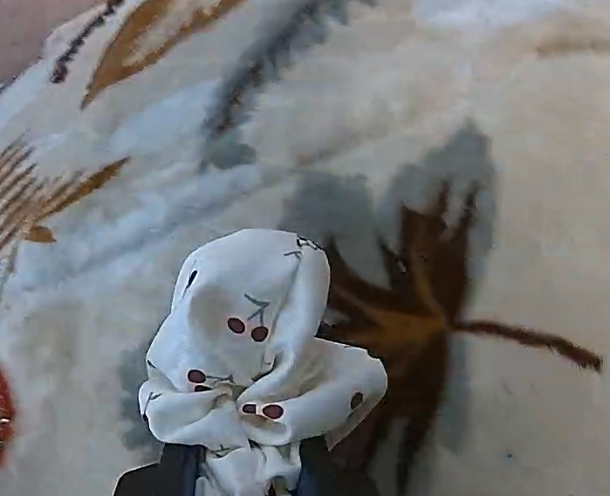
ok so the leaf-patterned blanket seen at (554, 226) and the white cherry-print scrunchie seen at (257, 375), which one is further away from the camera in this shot the leaf-patterned blanket
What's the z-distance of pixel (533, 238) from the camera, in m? 0.144m
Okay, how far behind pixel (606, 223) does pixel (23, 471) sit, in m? 0.037m
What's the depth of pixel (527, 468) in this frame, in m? 0.112m
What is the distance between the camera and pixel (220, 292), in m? 0.103m
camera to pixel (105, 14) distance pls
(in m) 0.413m
